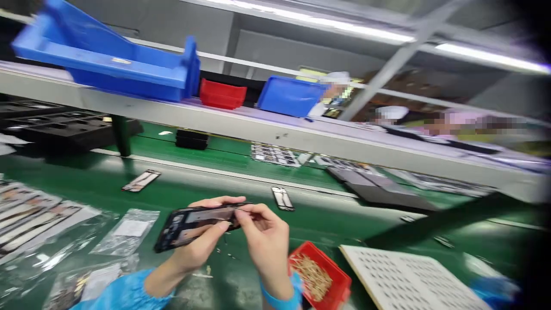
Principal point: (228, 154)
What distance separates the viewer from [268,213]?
24.3 cm

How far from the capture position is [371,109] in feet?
8.516

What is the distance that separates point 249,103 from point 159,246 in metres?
0.607

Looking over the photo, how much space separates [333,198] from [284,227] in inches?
29.33

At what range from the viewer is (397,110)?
119.8 cm

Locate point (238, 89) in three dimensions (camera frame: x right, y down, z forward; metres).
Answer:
(0.024, -0.213, 0.329)

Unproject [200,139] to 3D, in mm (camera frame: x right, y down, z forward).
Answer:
(-194, -137, 913)

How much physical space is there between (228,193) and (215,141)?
571 mm

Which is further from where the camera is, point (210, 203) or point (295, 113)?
point (295, 113)

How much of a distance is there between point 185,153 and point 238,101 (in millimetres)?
676

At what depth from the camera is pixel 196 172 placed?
75.7cm

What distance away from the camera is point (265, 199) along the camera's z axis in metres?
0.635

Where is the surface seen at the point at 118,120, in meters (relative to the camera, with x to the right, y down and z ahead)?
(-0.501, -0.205, 0.610)

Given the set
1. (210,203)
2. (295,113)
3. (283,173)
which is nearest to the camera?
(210,203)

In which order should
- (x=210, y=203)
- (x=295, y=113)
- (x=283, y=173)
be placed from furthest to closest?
(x=283, y=173), (x=295, y=113), (x=210, y=203)

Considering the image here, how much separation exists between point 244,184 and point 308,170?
58.0cm

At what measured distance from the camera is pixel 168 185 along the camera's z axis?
627 millimetres

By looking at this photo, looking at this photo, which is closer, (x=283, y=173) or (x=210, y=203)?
(x=210, y=203)

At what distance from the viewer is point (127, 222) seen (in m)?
0.416

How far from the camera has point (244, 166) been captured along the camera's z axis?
902 millimetres

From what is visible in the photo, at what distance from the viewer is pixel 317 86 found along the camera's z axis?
0.439m

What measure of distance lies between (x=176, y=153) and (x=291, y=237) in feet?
2.629
